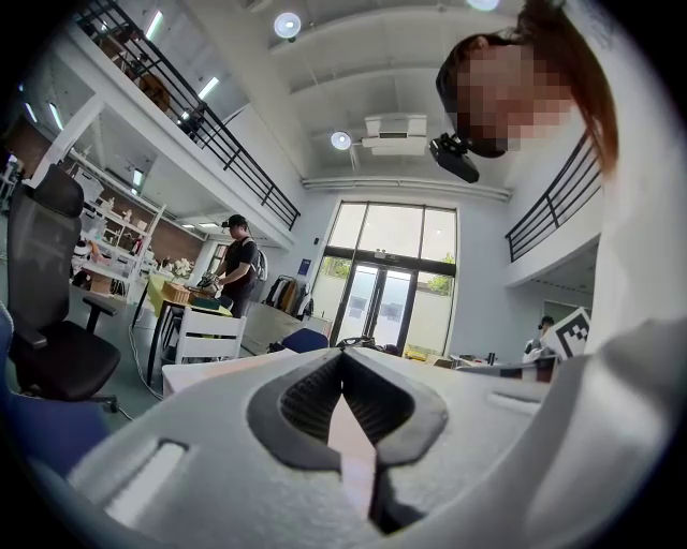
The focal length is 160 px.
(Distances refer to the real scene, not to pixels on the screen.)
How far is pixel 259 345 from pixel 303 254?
2.636m

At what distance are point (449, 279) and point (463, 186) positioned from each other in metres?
2.452

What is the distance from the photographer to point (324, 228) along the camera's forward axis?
4.656 meters

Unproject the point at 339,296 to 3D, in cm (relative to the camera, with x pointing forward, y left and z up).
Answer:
(418.1, 8.3, -69.0)

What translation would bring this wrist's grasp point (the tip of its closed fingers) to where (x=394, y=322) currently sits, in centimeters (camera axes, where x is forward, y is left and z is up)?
(345.9, -118.8, -116.0)

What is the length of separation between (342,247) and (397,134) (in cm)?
310.2

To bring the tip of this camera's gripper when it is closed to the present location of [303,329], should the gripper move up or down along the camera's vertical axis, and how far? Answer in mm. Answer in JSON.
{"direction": "down", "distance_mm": 497}

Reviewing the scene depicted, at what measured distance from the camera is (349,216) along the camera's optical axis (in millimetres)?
4981

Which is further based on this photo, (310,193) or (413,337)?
(310,193)

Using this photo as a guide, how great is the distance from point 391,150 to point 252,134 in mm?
3508

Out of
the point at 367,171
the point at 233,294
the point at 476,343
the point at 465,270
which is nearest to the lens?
the point at 233,294

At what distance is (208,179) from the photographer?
2209 millimetres

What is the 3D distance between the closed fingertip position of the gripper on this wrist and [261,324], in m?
3.690

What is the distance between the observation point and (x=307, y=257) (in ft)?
14.693

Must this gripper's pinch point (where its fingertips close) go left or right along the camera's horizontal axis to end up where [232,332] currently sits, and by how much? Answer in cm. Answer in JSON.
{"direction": "left", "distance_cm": 63.2}

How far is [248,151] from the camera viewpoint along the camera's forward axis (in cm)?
303.1

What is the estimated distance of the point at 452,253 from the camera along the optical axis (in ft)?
11.856

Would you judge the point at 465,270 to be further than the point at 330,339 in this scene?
No

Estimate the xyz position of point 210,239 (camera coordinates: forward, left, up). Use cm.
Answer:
(594.1, 581.8, 134.6)

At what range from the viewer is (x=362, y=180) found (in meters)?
4.380

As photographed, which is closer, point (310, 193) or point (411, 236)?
point (411, 236)

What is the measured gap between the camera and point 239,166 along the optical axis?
2.877 m

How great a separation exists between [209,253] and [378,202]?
6.991 m

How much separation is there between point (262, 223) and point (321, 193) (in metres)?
2.507

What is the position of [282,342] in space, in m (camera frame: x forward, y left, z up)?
(1.319, 0.532, -0.645)

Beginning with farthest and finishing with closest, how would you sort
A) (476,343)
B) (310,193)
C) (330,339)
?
(310,193) > (330,339) > (476,343)

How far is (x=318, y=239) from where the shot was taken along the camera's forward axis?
14.963ft
